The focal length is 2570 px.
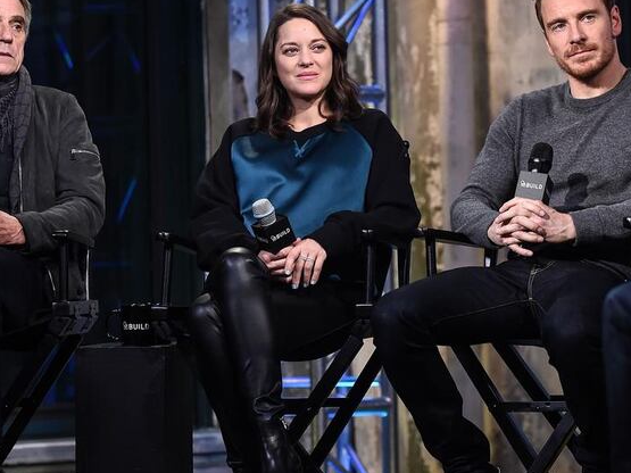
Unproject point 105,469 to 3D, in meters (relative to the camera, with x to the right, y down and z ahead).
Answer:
(-0.53, 0.58, 6.43)

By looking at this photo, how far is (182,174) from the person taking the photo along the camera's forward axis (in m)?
9.60

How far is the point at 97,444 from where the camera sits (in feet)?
21.2

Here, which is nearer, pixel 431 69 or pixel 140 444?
pixel 140 444

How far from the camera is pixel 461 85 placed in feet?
30.3

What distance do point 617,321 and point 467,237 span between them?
1.80 m

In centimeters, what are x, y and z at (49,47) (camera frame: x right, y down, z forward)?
(-97, -69, 937)

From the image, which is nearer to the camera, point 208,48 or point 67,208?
point 67,208

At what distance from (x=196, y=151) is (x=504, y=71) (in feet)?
3.99

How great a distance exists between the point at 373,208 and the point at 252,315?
0.84 metres

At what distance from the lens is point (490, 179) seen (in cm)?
681

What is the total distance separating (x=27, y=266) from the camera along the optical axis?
22.3ft

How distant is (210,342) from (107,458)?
15.8 inches

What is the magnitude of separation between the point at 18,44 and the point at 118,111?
2.01 m

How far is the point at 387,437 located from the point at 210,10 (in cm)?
182

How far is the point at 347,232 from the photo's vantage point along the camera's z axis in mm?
6658

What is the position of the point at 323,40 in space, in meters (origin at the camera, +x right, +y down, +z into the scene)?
(0.02, -0.55, 7.22)

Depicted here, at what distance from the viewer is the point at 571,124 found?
6.55 meters

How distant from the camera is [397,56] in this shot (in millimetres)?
9322

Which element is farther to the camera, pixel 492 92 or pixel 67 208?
pixel 492 92

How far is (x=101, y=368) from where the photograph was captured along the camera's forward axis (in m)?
6.48
